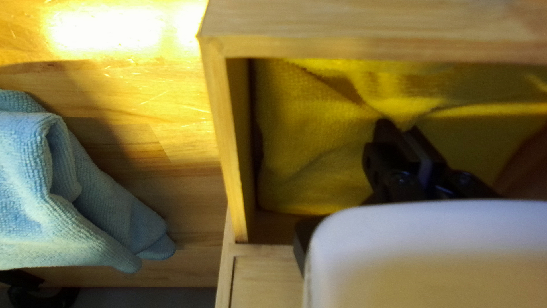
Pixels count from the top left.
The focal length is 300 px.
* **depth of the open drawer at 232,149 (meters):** 0.10
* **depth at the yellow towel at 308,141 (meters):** 0.15
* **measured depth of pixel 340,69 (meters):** 0.13
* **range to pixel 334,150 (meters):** 0.16
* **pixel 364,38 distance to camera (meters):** 0.07
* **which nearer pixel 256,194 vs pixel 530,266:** pixel 530,266
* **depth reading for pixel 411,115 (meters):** 0.14
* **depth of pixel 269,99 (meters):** 0.14
